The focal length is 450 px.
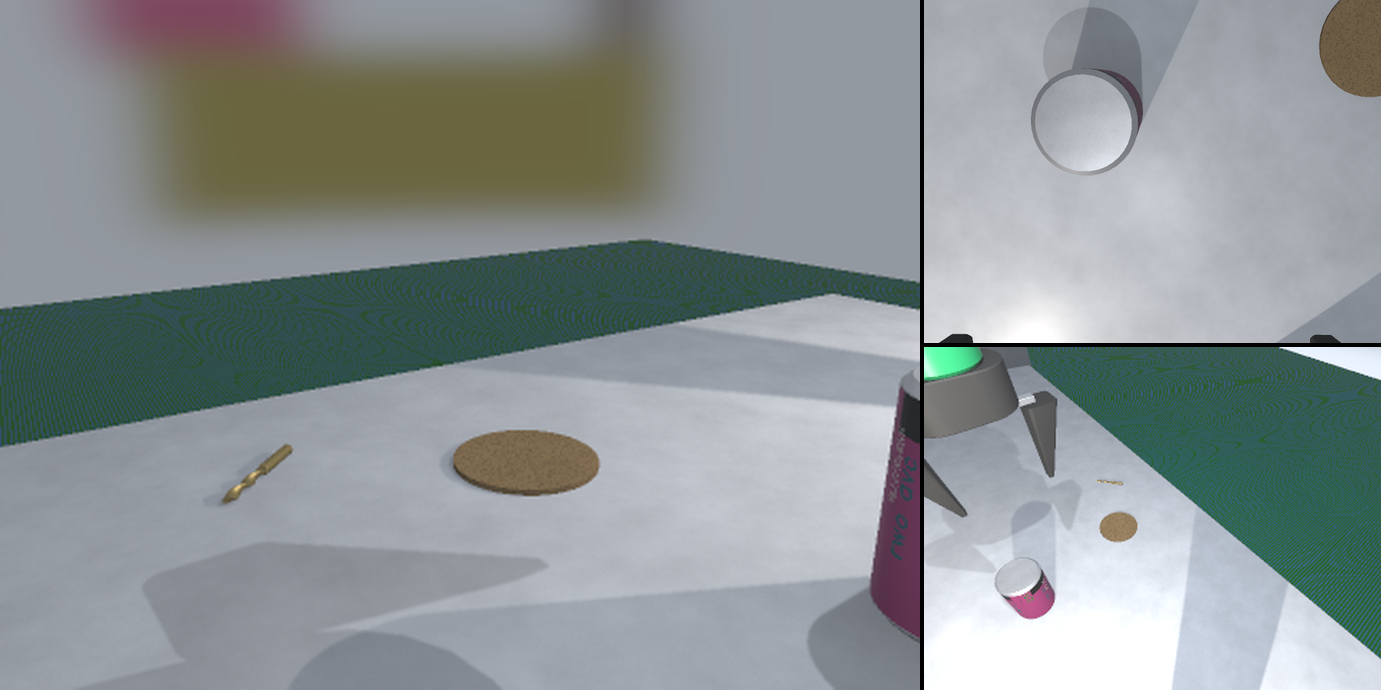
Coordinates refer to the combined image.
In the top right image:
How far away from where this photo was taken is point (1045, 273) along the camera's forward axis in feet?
1.47

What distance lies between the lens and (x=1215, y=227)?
43.6cm

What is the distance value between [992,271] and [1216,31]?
0.32m

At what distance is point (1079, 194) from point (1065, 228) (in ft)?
0.12

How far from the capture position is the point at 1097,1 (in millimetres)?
393

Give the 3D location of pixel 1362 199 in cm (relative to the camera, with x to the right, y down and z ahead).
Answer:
(20.0, 2.7, 42.8)

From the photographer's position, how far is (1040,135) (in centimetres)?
30.8

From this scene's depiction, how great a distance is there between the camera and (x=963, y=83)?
410 mm

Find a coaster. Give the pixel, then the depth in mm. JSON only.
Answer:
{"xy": [1357, 45], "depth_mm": 395}

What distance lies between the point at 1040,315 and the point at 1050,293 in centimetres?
2.8

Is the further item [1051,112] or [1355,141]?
[1355,141]

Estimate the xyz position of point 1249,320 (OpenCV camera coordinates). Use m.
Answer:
(0.098, 0.150, 0.456)

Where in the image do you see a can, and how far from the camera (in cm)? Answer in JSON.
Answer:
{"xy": [1086, 120], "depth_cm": 30.5}

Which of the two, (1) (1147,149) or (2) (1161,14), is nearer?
(2) (1161,14)

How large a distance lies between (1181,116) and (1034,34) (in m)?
0.15

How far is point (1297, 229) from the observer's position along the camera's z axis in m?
0.43

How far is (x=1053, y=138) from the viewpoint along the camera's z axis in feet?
1.01

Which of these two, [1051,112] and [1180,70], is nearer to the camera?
[1051,112]

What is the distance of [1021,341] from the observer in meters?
0.46
